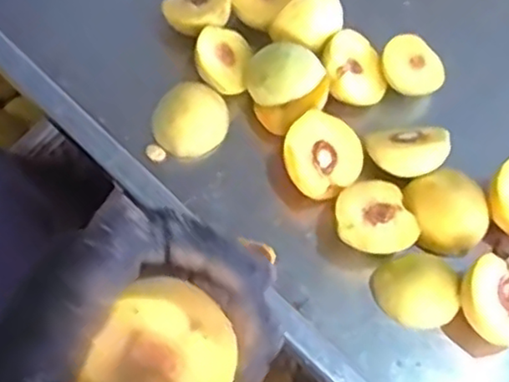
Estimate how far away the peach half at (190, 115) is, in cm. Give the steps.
Edges: (151, 119), (229, 119)
Physical size ≈ 6.6 cm
Apparent size = 229 − 151 = 78 px
Focal length ≈ 660 px
Depth = focal length × physical size ÷ apparent size = 660 × 6.6 ÷ 78 = 55.8 cm
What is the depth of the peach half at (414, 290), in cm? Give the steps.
Edges: (370, 286), (459, 286)
Physical size ≈ 6.7 cm
Apparent size = 459 − 370 = 89 px
Depth = focal length × physical size ÷ apparent size = 660 × 6.7 ÷ 89 = 49.7 cm
